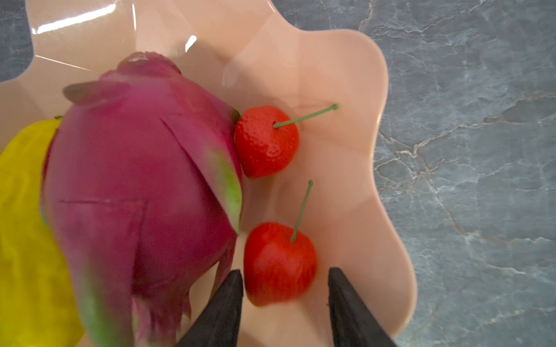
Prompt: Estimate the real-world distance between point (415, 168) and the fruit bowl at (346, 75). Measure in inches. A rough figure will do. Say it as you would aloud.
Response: Four inches.

